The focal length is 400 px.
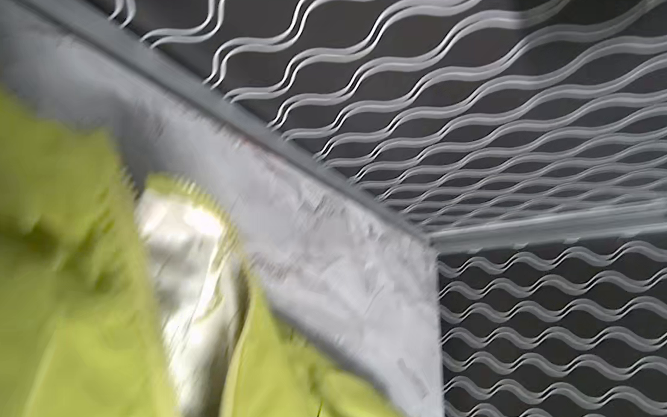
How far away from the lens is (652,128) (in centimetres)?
44.7

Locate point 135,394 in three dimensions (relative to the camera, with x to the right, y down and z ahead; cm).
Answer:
(-8.6, 7.5, 16.5)

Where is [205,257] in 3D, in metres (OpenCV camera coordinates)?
(-0.073, 0.026, 0.224)

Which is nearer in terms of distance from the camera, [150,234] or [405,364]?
[150,234]

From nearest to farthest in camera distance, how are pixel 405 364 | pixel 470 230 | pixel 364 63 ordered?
pixel 364 63, pixel 405 364, pixel 470 230

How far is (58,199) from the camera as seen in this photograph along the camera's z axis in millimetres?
149

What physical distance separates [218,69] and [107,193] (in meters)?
0.199

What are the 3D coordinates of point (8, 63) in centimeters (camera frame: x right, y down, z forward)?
(-16.3, -6.7, 20.1)

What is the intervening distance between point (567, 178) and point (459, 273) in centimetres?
28.4

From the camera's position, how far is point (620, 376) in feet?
2.010

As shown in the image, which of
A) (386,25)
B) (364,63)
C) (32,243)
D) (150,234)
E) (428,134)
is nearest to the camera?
(32,243)

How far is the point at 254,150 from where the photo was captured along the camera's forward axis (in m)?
0.356

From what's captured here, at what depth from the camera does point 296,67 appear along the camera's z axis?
0.342 meters

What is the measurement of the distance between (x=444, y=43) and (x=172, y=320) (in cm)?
27.2

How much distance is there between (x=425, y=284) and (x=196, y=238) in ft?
1.736

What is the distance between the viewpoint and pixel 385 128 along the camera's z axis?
432 mm

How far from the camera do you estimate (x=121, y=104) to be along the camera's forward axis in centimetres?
25.2

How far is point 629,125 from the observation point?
44.3 centimetres

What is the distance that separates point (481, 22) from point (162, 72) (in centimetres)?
23.1

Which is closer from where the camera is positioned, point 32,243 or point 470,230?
point 32,243

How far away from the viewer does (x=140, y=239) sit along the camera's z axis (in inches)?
6.89

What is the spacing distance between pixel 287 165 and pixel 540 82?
23.6 centimetres
